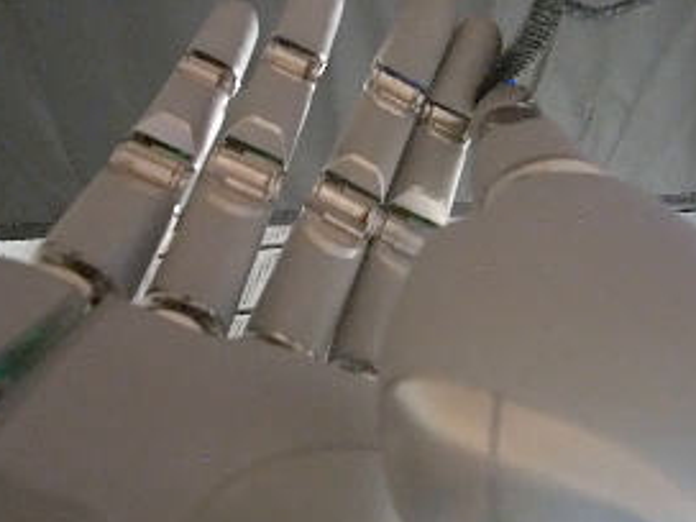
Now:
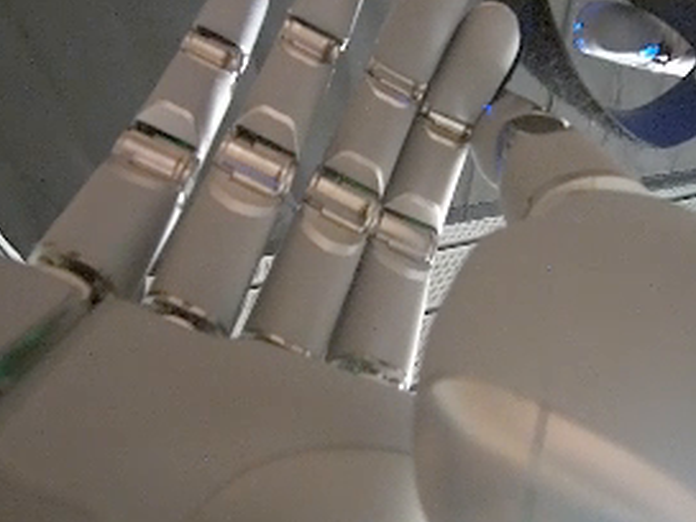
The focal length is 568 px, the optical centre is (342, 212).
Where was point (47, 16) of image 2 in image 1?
out of view
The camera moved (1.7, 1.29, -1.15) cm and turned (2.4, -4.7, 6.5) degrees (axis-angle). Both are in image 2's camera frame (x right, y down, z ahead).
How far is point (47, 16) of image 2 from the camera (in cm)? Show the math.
Same point in image 1: out of view, so can't triangulate
Estimated depth ~ 57.8 cm
